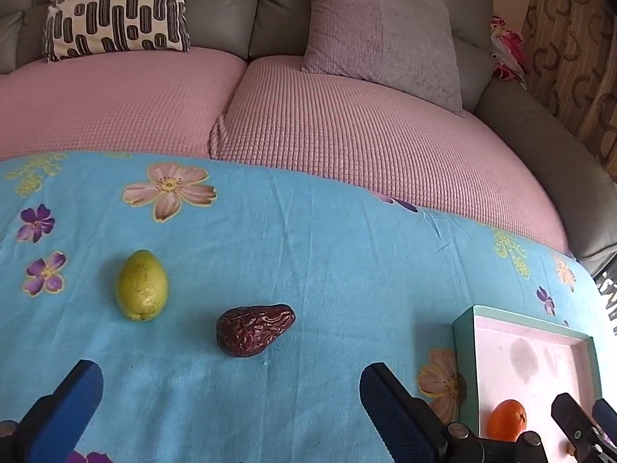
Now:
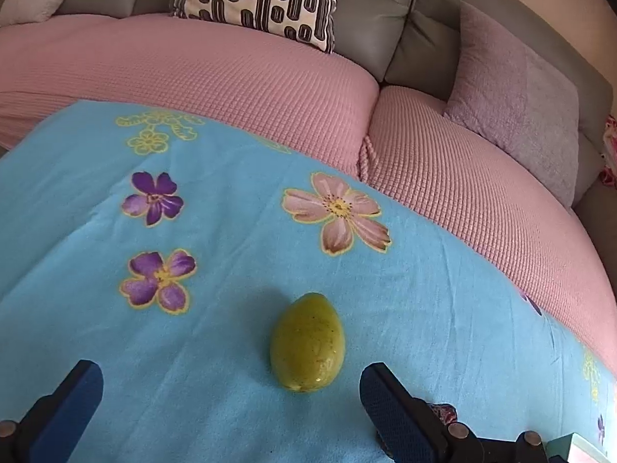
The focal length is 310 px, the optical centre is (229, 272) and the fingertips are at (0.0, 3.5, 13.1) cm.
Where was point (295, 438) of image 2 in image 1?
[149, 354]
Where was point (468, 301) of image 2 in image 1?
[305, 219]
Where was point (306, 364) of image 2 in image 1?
[130, 296]
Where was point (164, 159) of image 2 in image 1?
[40, 194]
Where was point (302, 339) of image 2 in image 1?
[126, 281]
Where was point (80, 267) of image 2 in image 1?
out of view
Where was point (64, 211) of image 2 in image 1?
out of view
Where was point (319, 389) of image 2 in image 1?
[156, 314]
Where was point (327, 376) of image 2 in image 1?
[155, 302]
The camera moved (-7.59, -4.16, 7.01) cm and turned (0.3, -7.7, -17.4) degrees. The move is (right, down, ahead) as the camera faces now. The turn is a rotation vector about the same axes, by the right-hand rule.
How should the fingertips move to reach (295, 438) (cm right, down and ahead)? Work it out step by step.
Same point in image 1: (149, 354)
Lens distortion: too large to triangulate
Depth: about 13.8 cm
Right of the camera: about 3.4 cm
Down from the camera: about 8.3 cm
From the fingertips = (right, down, depth) - fingertips = (3.4, 8.3, 13.8) - (0.0, 3.5, 13.1) = (3.4, 4.8, 0.7) cm
Between the fingers? no
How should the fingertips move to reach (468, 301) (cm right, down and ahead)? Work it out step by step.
Same point in image 1: (305, 219)
Lens distortion: too large to triangulate
Depth: about 19.6 cm
Right of the camera: about 19.5 cm
Down from the camera: about 2.3 cm
From the fingertips = (right, down, depth) - fingertips = (19.5, 2.3, 19.6) - (0.0, 3.5, 13.1) = (19.5, -1.2, 6.5) cm
Between the fingers? no
